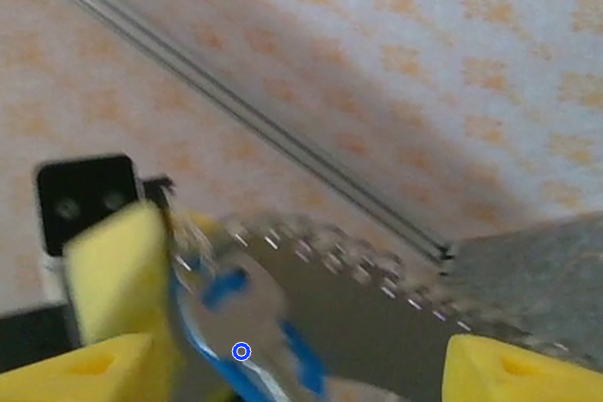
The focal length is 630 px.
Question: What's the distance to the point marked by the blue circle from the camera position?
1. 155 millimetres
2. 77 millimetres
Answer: 1. 155 millimetres

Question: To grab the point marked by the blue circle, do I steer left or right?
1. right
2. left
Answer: 2. left

